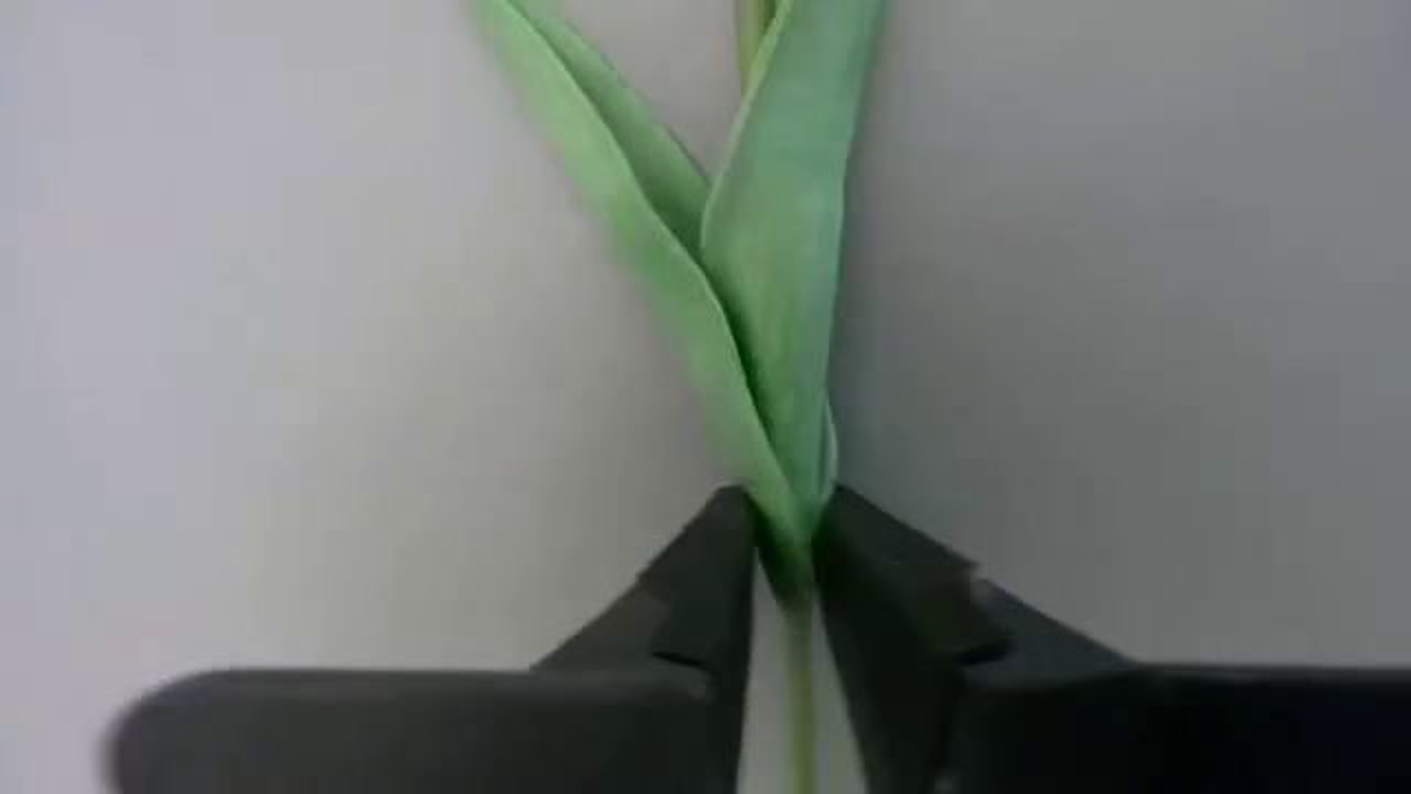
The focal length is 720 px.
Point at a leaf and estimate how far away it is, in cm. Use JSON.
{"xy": [772, 228], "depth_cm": 8.8}
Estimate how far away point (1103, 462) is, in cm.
9.4
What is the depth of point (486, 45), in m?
0.092
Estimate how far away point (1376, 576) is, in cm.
9.3
